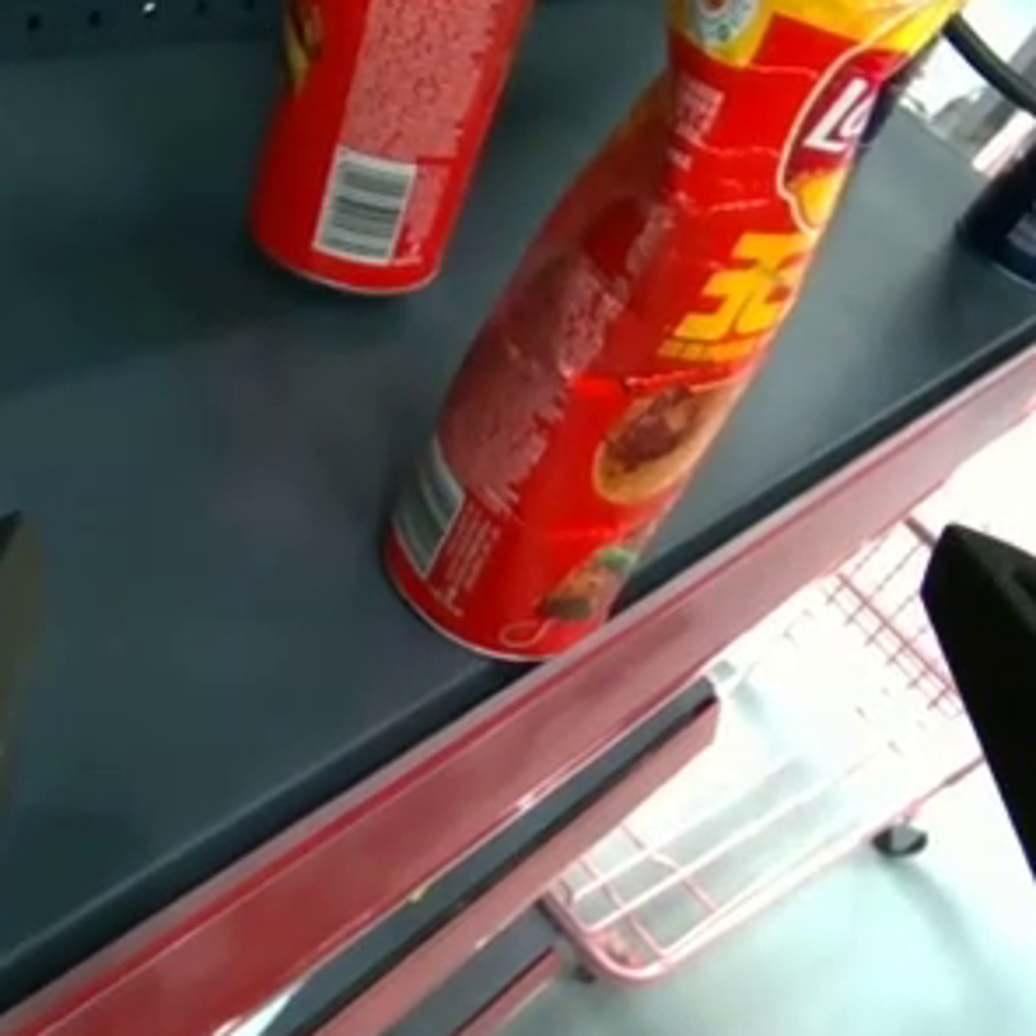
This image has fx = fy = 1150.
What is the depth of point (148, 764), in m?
0.249
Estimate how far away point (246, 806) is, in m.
0.250
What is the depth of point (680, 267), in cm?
22.4
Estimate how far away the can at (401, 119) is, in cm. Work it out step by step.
Actual span ~ 6.0 cm
Edges: (282, 101), (486, 133)
Span in the image = sqrt((486 - 282)**2 + (133 - 101)**2) = 206 px
Depth = focal length * actual span / span in the image = 1150 * 6.0 / 206 = 33.5 cm
